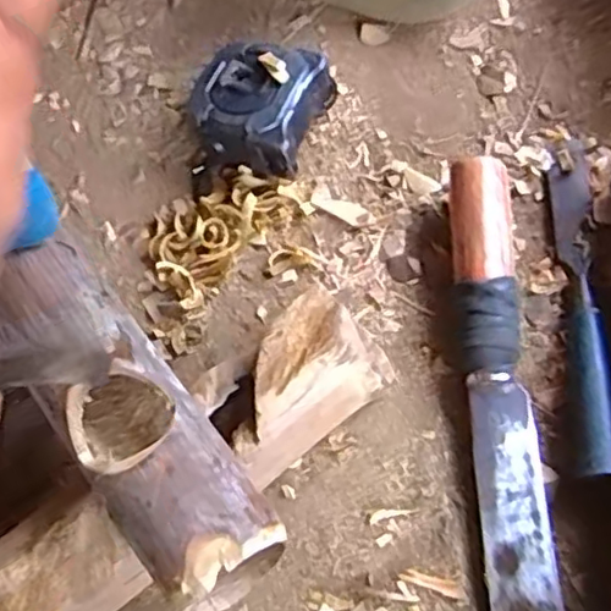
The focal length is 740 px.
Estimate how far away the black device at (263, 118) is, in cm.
49.7
